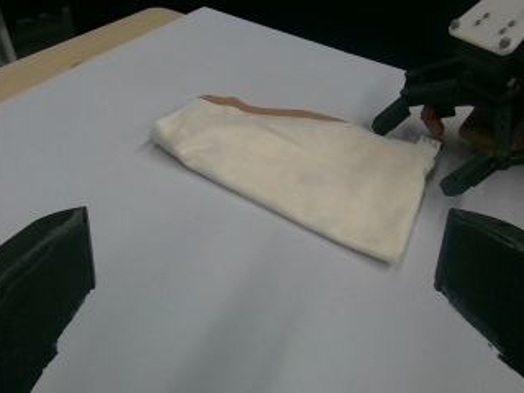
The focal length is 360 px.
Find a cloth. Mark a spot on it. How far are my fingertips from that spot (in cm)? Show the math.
Where the fingertips would meet: at (262, 220), depth ≈ 11.4 cm
Cloth: at (338, 176), depth ≈ 31.9 cm
Forward = object depth − fingertip depth = 31.9 − 11.4 = 20.5 cm
Right of the fingertips ≈ 8.5 cm
Down from the fingertips ≈ -2.6 cm
Distance = √(forward² + right² + down²) = √(20.5² + 8.5² + (-2.6)²) = 22.3 cm
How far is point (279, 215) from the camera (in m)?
0.288
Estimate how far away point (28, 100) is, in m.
0.359
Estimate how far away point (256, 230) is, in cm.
27.5
